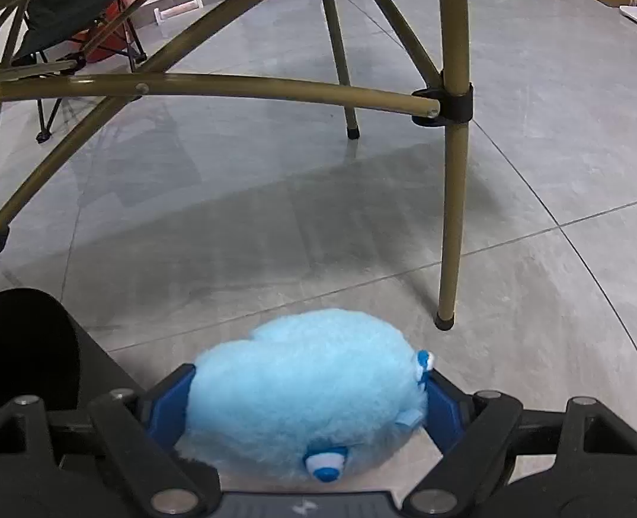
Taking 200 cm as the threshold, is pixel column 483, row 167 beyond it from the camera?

no

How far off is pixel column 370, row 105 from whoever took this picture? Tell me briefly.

The z-distance from the camera to pixel column 370, row 105 is 28 cm.

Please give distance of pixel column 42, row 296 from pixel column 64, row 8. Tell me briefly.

From pixel column 42, row 296 to pixel column 64, row 8 it is 123 cm.

